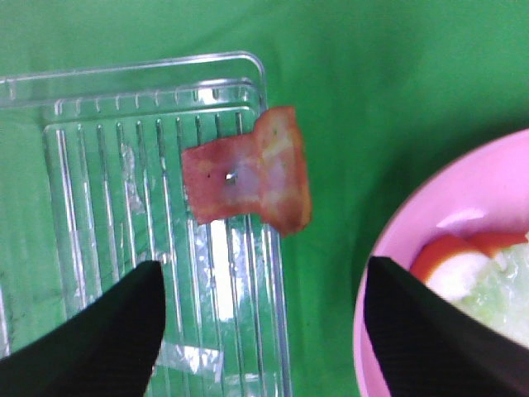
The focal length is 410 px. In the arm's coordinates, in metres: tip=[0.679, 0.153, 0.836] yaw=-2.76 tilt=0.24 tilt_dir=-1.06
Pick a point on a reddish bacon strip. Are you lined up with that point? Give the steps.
Reddish bacon strip: pixel (249, 169)
Spot straight below the gripper: (265, 215)
Gap right in the picture ≈ -0.009 m
Gap up in the picture ≈ 0.024 m
Picture right, in the arm's axes = (cos(yaw), sin(yaw)) = (cos(-2.76), sin(-2.76)) = (-0.928, -0.372)
Picture up, in the arm's axes = (-sin(yaw), cos(yaw)) = (0.372, -0.928)
Move = gap right × picture right + gap up × picture up = -0.009 × (-0.928, -0.372) + 0.024 × (0.372, -0.928) = (0.017, -0.019) m
New position = tip + move = (0.679, 0.153) + (0.017, -0.019) = (0.696, 0.134) m
Distance to move = √(0.017² + (-0.019)²) = 0.025 m
Lined up (within 0.02 m)? 0.025 ≥ 0.02, so no
